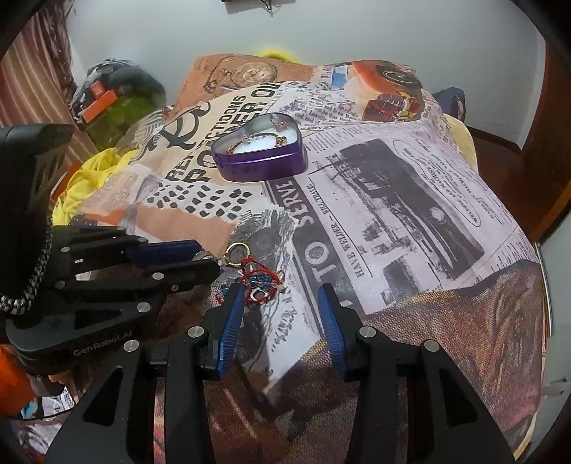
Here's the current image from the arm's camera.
Query: From where this photo was taken, how far away is pixel (343, 296) in inches?
Result: 4.9
Query: Can you estimate how far pixel (448, 126) is from pixel (182, 228) in inches?
Result: 19.8
Query: What's the z-distance of pixel (448, 126) from the camera in inches?
Result: 12.1
Query: Need depth of pixel (264, 65) from the camera. Give it in inches.
Result: 19.7
